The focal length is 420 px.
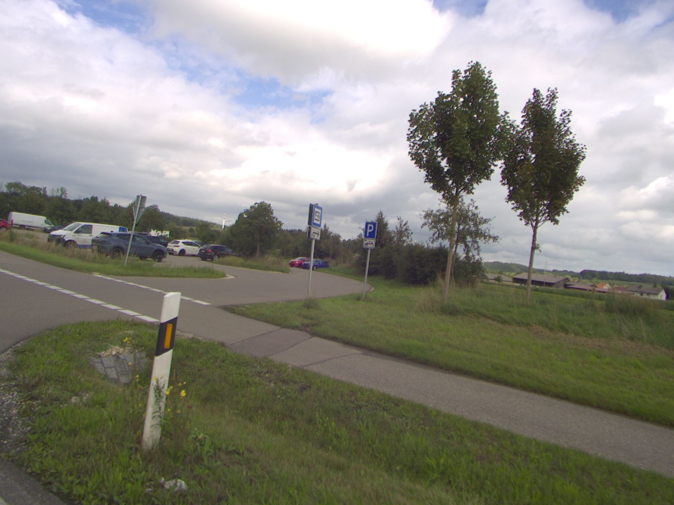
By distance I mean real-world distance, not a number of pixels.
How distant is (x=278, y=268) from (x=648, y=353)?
26.6 meters

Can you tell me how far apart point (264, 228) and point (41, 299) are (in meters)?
25.9

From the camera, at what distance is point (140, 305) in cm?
944

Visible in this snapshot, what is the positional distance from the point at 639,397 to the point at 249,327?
7040 millimetres

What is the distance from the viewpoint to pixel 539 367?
26.1ft

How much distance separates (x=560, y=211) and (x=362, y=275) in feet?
84.8

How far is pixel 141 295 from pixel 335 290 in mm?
10658

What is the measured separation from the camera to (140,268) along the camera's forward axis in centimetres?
1759

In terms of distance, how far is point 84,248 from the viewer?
22.0 m

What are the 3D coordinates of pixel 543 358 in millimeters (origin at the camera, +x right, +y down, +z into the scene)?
(4154, 2058, 8427)

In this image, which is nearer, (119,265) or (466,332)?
(466,332)

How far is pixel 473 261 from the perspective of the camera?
2210 cm

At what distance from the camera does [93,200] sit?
63344 millimetres

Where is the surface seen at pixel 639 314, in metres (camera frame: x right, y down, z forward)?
(9.00, 1.78, 12.59)

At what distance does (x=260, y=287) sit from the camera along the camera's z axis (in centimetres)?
1702

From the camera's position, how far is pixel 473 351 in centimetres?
851

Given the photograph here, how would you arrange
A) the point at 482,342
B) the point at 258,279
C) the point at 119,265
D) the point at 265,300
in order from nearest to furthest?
1. the point at 482,342
2. the point at 265,300
3. the point at 119,265
4. the point at 258,279

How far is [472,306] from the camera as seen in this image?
39.4ft

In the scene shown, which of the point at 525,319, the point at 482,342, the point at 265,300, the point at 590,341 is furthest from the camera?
the point at 265,300

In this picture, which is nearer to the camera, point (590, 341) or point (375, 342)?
point (375, 342)

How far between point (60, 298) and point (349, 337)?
6401 mm

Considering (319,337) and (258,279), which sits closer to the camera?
(319,337)

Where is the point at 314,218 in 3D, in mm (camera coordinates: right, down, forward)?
(-641, -925, 11863)
